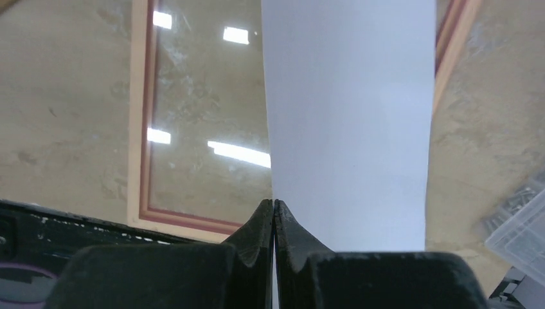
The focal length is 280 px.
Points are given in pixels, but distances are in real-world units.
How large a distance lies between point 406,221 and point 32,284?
567mm

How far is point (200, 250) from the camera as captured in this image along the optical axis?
34mm

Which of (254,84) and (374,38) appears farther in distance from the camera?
(254,84)

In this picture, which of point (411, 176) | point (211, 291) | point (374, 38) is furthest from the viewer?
point (411, 176)

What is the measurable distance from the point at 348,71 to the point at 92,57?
283 mm

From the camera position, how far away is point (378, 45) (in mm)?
293

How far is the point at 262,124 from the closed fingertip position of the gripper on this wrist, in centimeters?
20.1

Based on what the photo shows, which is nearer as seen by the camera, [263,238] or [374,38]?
[263,238]

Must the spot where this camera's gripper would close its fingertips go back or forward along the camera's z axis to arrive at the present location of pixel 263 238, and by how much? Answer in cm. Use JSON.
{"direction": "back", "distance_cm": 5.8}

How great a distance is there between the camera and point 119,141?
34.5 cm

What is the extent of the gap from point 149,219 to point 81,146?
0.406 feet

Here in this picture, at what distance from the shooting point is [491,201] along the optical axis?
0.38 meters

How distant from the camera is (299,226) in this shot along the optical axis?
10.3cm

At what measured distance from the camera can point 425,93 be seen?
0.32 metres

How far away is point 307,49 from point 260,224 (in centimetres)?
24.0

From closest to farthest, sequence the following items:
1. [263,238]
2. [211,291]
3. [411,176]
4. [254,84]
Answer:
[211,291]
[263,238]
[254,84]
[411,176]

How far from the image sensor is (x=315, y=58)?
296 mm

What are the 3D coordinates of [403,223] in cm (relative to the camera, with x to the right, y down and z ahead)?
(16.7, 8.7, 36.9)

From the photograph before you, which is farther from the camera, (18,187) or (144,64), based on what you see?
(18,187)

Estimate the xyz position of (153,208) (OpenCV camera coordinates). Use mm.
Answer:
(-169, 69, 378)

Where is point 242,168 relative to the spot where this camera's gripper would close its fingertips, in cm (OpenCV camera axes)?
(-4.3, -1.3, 21.1)

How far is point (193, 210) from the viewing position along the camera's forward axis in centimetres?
38.2

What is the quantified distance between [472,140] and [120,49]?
1.417 ft

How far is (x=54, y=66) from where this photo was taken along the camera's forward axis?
310 millimetres

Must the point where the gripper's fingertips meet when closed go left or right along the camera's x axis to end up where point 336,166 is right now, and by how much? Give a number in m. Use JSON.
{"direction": "right", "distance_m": 0.073}

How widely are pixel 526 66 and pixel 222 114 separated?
0.35m

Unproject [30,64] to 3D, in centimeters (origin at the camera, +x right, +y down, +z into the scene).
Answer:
(-27.6, -10.5, 30.8)
